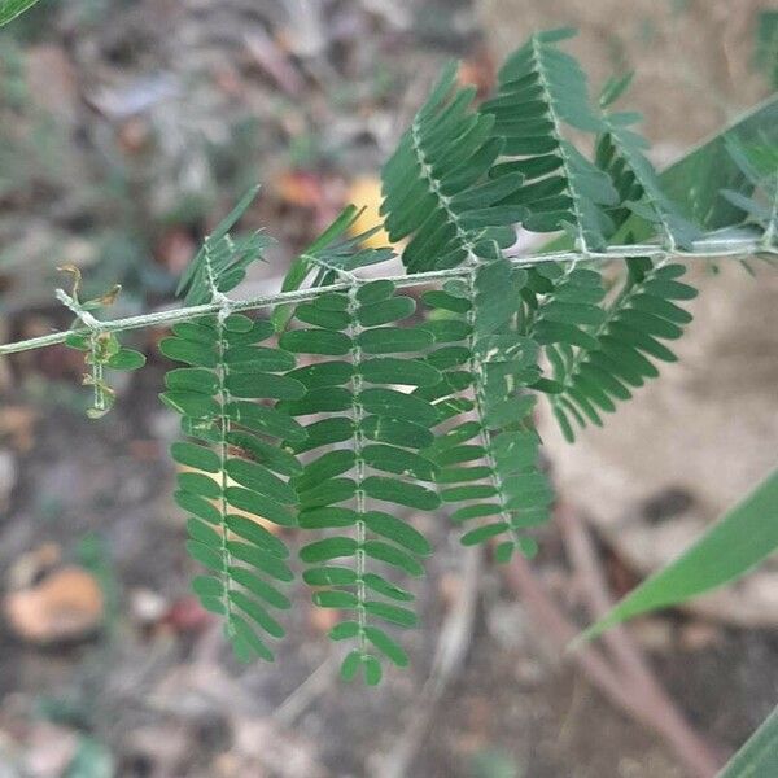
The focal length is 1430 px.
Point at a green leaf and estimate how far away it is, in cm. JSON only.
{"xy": [265, 420], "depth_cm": 25.3}
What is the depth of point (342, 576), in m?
0.27
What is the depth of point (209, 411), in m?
0.25
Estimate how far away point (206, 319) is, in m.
0.25
